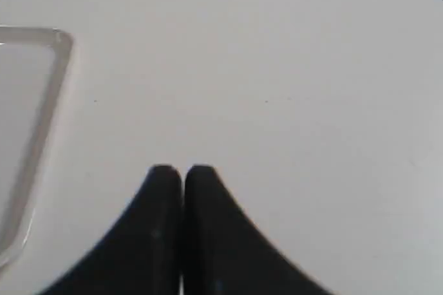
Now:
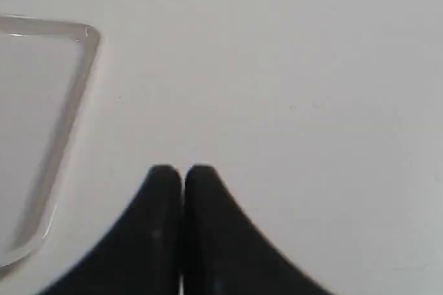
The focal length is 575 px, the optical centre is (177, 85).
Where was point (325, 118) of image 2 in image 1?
[302, 111]
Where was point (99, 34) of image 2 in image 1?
[71, 39]
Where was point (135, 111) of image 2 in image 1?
[111, 113]
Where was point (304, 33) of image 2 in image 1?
[279, 27]
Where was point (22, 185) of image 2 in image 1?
out of view
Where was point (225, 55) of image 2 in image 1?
[201, 53]
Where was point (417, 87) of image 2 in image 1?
[393, 76]
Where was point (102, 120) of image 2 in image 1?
[77, 124]
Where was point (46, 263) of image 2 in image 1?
[23, 271]
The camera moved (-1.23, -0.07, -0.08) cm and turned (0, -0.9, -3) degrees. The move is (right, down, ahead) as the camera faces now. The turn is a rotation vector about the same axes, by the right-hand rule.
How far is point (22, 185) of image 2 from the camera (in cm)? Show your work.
Same point in image 1: out of view, so can't triangulate
Depth ≈ 35.8 cm
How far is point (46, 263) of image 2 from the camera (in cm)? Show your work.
Same point in image 1: (23, 271)
Lens distortion: small
Without the rotation = (23, 271) rotated by (0, 0.9, 3) degrees = (23, 262)
Parallax in x = 23 − 46 = -23 px
Pixels from centre = 23 − 177 = -154 px
Depth = (focal length × move right − pixels from centre × move ahead) / parallax = (575 × (-1.23) − (-154) × (-0.08)) / (-23) = (-707.25 − 12.32) / (-23) = -719.57 / (-23) = 31.3 cm
